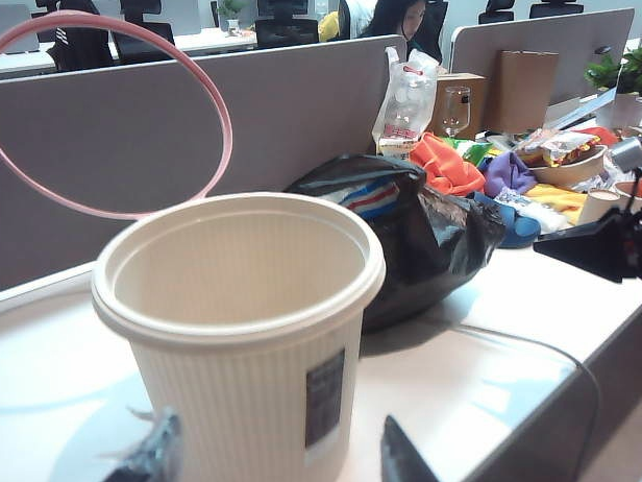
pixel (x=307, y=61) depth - 39 in
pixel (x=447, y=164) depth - 43 in
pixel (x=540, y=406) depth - 23 in
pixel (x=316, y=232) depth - 20 in
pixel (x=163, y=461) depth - 3 in
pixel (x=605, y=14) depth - 71 in
